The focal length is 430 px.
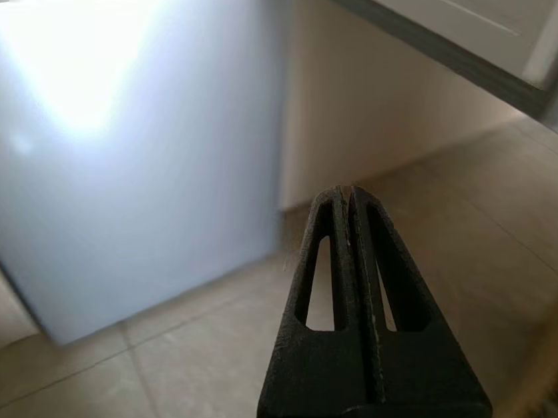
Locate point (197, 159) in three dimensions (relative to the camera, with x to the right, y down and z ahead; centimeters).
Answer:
(-16.8, -10.3, 91.4)

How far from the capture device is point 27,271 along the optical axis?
87.3cm

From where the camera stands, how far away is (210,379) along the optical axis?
1034 millimetres

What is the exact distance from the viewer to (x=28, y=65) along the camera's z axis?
25.64 inches

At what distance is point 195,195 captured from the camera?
3.188 ft

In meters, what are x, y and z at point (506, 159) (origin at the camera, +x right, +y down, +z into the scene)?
(0.908, -0.199, 1.661)

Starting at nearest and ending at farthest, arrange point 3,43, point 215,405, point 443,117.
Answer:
point 3,43 < point 215,405 < point 443,117

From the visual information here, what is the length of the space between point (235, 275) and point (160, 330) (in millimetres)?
251

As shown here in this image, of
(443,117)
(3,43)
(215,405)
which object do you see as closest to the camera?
(3,43)

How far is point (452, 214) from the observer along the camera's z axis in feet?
4.73

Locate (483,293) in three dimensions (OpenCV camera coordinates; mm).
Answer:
(594, 246, 1209)

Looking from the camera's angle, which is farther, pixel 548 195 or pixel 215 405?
pixel 548 195

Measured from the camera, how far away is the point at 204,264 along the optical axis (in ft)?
3.73

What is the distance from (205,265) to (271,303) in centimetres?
20.8

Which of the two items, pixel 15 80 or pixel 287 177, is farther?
pixel 287 177

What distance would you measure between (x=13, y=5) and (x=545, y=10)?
64.2 centimetres

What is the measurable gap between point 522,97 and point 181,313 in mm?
975

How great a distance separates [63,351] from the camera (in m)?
1.08

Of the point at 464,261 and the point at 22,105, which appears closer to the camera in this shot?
the point at 22,105

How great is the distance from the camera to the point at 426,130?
56.38 inches

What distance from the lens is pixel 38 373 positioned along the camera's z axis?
1.04 m

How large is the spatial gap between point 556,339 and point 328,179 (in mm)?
739

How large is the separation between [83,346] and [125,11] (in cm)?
80.1
